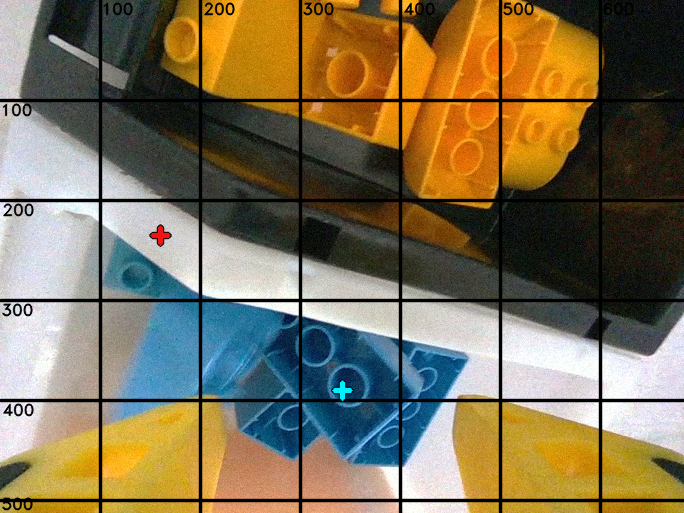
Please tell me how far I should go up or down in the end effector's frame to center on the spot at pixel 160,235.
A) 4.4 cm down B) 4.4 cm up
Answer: B) 4.4 cm up
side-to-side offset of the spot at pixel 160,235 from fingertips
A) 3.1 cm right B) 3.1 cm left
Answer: B) 3.1 cm left
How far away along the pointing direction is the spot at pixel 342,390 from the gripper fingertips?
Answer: 2.9 cm
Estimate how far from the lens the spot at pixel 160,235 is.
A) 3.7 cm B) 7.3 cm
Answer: B) 7.3 cm
